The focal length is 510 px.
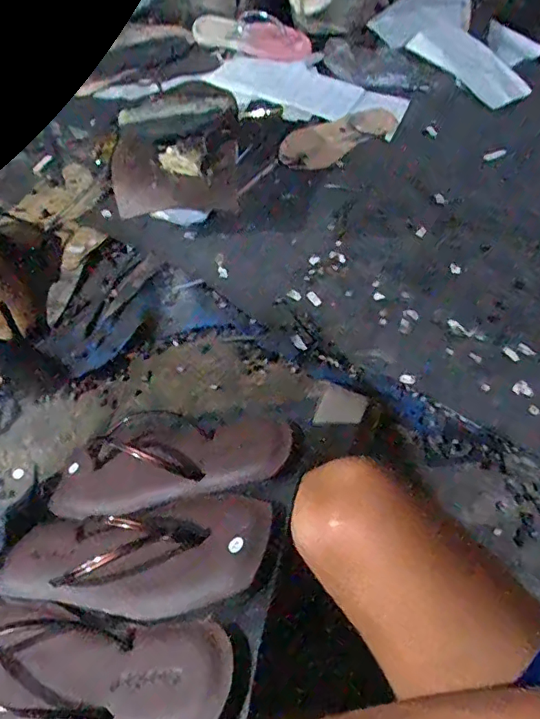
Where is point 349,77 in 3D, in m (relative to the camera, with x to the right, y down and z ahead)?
(0.162, -0.576, 1.051)

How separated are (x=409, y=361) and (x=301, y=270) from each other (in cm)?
20.5

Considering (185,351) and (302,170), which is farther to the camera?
(302,170)

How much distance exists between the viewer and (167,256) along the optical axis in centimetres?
76.8

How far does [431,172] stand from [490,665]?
3.032 ft

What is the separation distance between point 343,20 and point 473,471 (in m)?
0.991

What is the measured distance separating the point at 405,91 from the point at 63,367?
0.869 m

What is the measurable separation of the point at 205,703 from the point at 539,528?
441 millimetres

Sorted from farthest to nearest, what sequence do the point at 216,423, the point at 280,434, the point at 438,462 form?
the point at 438,462
the point at 216,423
the point at 280,434

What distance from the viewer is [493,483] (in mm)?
607

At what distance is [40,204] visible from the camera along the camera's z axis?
0.847 meters

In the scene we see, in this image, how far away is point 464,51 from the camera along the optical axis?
3.763 ft

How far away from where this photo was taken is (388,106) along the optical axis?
0.952 meters

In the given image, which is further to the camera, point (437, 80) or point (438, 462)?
point (437, 80)

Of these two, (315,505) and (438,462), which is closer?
(315,505)

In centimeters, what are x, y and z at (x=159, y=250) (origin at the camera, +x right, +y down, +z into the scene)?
(-16.6, -16.4, 77.2)

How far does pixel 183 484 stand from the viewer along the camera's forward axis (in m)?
0.442

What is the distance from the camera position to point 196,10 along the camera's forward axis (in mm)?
1076

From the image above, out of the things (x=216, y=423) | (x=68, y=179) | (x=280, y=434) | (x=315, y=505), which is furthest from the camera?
(x=68, y=179)

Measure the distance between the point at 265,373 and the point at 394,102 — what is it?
2.002 ft

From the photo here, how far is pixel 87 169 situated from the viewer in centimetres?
88.9

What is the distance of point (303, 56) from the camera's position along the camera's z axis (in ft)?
3.495

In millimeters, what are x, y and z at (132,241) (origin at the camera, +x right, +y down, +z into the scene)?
(-207, -177, 776)
